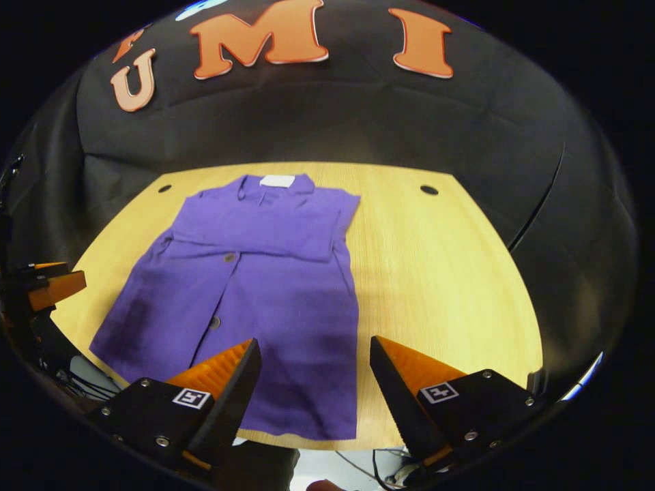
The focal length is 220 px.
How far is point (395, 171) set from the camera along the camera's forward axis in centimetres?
62.8

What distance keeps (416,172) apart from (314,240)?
481 millimetres

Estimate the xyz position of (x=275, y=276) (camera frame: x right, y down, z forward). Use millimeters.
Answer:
(-75, 51, 311)

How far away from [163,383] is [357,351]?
0.223 metres

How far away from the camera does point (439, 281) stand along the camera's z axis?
322 millimetres

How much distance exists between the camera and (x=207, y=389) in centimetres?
7.2

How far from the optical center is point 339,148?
1.956 feet

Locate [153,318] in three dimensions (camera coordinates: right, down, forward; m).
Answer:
(-0.252, 0.121, 0.230)

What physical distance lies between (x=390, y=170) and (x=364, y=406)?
2.177 ft

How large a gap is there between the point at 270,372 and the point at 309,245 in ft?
0.740

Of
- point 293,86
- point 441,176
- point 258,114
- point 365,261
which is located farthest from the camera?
point 441,176

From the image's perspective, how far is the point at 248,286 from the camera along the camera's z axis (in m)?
0.290

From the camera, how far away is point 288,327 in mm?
251

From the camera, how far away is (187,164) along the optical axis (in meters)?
0.631

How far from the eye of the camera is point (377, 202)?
0.495m

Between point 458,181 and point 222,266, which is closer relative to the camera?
point 222,266

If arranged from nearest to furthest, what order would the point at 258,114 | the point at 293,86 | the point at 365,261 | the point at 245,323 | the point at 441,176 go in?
the point at 245,323, the point at 365,261, the point at 293,86, the point at 258,114, the point at 441,176

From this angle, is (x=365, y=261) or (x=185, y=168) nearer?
(x=365, y=261)

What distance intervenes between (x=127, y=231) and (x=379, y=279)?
2.037 ft

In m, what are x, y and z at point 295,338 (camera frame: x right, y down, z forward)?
(-0.036, 0.126, 0.240)

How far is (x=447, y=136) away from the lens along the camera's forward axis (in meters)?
0.494

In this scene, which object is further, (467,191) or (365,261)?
(467,191)

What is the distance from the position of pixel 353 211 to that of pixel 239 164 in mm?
471
